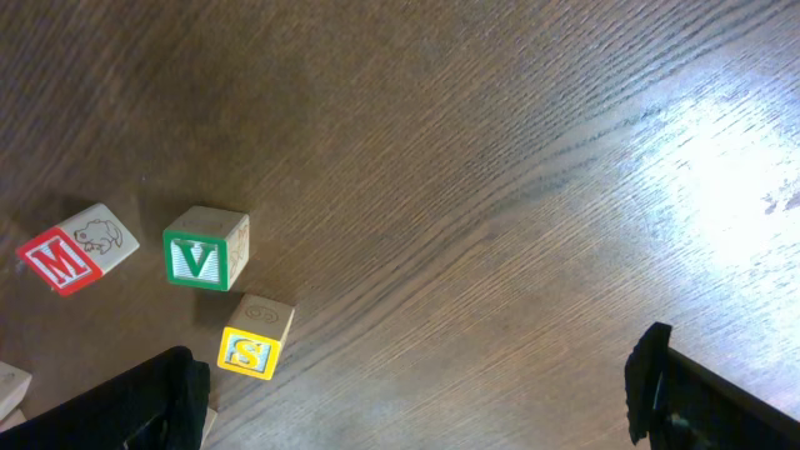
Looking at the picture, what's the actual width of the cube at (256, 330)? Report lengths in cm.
3.1 cm.
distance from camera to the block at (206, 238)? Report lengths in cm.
18.7 cm.
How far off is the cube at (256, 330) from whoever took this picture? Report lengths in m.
0.214 m.
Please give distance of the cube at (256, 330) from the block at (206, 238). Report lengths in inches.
2.3 in.
